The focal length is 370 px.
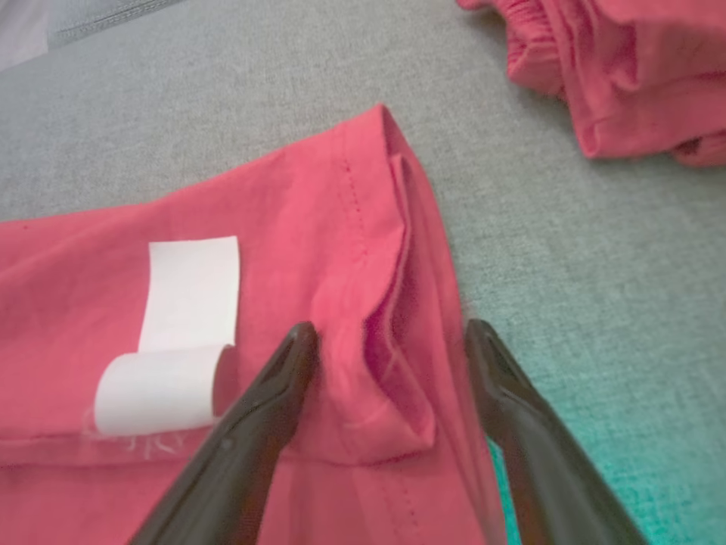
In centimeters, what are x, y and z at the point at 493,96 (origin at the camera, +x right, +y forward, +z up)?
(4.8, 13.8, 6.4)

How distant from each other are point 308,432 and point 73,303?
88mm

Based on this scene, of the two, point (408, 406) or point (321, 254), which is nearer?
point (408, 406)

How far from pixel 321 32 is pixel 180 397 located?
17.0 centimetres

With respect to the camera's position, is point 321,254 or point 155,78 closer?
point 321,254

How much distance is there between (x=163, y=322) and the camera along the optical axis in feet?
0.371

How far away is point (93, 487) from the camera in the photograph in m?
0.099

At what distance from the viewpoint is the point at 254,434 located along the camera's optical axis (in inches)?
2.77

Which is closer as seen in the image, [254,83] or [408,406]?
[408,406]

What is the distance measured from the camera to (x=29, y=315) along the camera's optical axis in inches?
4.70

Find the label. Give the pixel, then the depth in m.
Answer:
(191, 295), 0.115 m

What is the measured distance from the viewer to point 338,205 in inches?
4.54

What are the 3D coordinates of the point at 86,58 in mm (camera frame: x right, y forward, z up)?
(-157, 224, 122)

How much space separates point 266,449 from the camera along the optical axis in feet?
0.236

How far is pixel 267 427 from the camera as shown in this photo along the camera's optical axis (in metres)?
0.073

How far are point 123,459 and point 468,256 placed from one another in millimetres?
111

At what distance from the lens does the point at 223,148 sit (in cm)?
14.7

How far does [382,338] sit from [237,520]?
4.8 cm
